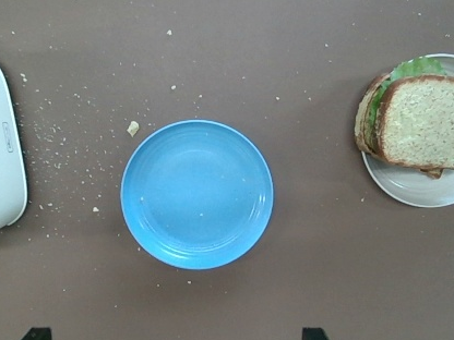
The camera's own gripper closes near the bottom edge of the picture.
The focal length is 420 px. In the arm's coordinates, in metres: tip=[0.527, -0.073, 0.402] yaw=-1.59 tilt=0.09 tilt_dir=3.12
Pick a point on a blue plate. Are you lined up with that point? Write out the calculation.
Blue plate: at (198, 180)
Going straight down, the gripper lands at: (197, 171)
Gap right in the picture ~ -0.001 m
Gap up in the picture ~ -0.012 m
Picture right, in the arm's axes = (cos(yaw), sin(yaw)) = (cos(-1.59), sin(-1.59)) = (-0.019, -1.000)
Picture up, in the arm's axes = (-sin(yaw), cos(yaw)) = (1.000, -0.019)
Move = gap right * picture right + gap up * picture up = -0.001 * (-0.019, -1.000) + (-0.012) * (1.000, -0.019) = (-0.012, 0.001) m
Goal = tip + move = (0.527, -0.073) + (-0.012, 0.001) = (0.515, -0.072) m
Distance to move = sqrt((-0.012)**2 + 0.001**2) = 0.012 m
Lined up (within 0.02 m)? 0.012 < 0.02, so yes
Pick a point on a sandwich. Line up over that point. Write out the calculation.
Sandwich: at (421, 117)
Going straight down, the gripper lands at: (197, 171)
Gap right in the picture ~ 0.257 m
Gap up in the picture ~ 0.069 m
Picture right, in the arm's axes = (cos(yaw), sin(yaw)) = (cos(-1.59), sin(-1.59)) = (-0.019, -1.000)
Picture up, in the arm's axes = (-sin(yaw), cos(yaw)) = (1.000, -0.019)
Move = gap right * picture right + gap up * picture up = 0.257 * (-0.019, -1.000) + 0.069 * (1.000, -0.019) = (0.064, -0.258) m
Goal = tip + move = (0.527, -0.073) + (0.064, -0.258) = (0.591, -0.331) m
Distance to move = sqrt(0.064**2 + (-0.258)**2) = 0.266 m
Already lined up (within 0.02 m)? 0.266 >= 0.02, so no
